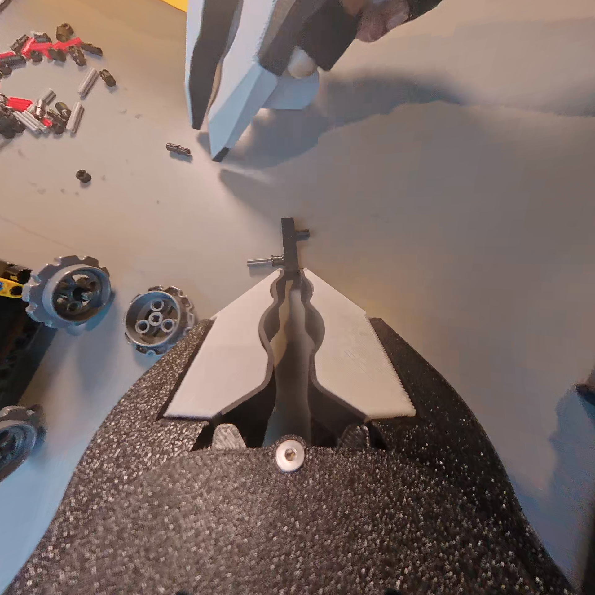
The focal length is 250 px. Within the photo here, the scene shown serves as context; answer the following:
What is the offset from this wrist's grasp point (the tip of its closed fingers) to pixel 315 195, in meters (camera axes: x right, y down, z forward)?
(0.012, -0.054, 0.015)

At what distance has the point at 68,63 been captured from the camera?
19.3cm

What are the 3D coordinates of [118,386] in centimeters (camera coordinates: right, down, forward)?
(-10.1, 5.0, 14.1)

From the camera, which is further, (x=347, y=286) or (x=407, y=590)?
(x=347, y=286)

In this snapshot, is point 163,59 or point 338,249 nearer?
point 338,249

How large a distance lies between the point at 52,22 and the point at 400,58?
28.0 cm

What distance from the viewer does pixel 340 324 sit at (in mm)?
94

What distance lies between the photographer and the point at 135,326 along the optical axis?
138mm

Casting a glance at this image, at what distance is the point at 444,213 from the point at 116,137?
0.767 ft

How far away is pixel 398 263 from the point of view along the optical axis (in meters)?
0.157

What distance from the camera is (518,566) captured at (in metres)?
0.039

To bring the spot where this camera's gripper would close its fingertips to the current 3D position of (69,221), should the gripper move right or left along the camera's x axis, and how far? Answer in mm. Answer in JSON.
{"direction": "left", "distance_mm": 149}

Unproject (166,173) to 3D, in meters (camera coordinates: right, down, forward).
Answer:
(-0.090, -0.085, 0.171)

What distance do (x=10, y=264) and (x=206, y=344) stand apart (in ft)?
0.414

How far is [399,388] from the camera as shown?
71 millimetres

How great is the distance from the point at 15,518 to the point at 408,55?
382mm

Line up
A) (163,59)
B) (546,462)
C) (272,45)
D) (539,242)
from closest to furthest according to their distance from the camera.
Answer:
(272,45) < (546,462) < (539,242) < (163,59)

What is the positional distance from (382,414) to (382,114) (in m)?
0.204

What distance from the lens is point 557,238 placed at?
15.9 centimetres

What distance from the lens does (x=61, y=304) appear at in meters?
0.127

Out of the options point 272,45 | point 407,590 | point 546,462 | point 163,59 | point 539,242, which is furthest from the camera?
point 163,59

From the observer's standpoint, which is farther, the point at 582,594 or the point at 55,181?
the point at 55,181

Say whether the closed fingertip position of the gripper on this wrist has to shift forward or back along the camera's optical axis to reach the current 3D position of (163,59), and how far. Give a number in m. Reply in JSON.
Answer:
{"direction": "forward", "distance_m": 0.041}

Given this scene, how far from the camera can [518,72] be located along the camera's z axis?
18.8cm

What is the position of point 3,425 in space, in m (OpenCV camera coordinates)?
(-0.134, 0.058, 0.114)

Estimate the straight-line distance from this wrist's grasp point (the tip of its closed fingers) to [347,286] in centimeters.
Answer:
3.2

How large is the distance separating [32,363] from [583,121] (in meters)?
0.391
